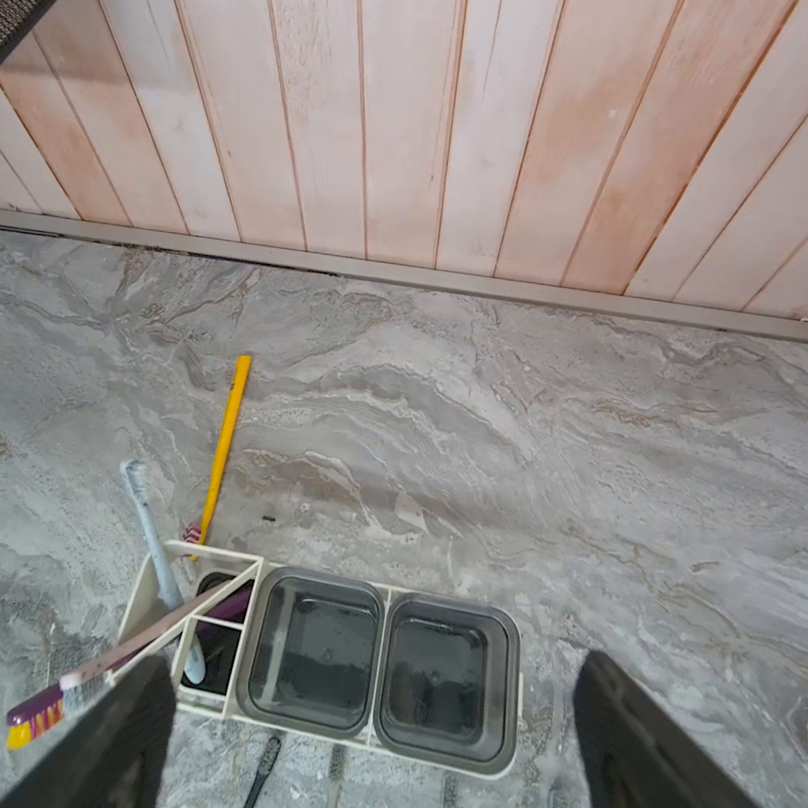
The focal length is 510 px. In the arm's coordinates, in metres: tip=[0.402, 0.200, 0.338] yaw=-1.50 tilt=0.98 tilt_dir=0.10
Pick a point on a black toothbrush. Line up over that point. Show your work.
Black toothbrush: at (272, 745)
Spot straight below the gripper: (397, 700)
Gap right in the image ≈ -0.092 m
Gap up in the image ≈ -0.027 m
Image right, in the arm's axes = (cos(yaw), sin(yaw)) = (cos(-1.50), sin(-1.50)) = (0.071, -0.997)
Image up, in the arm's axes = (-sin(yaw), cos(yaw)) = (0.997, 0.071)
Move = gap right × image right + gap up × image up = -0.092 × (0.071, -0.997) + (-0.027) × (0.997, 0.071) = (-0.033, 0.090) m
Goal = tip + move = (0.402, 0.200) + (-0.033, 0.090) = (0.369, 0.290) m
Distance to move = √((-0.033)² + 0.090²) = 0.096 m
Lined up before the move (within 0.02 m)? 0.096 ≥ 0.02, so no
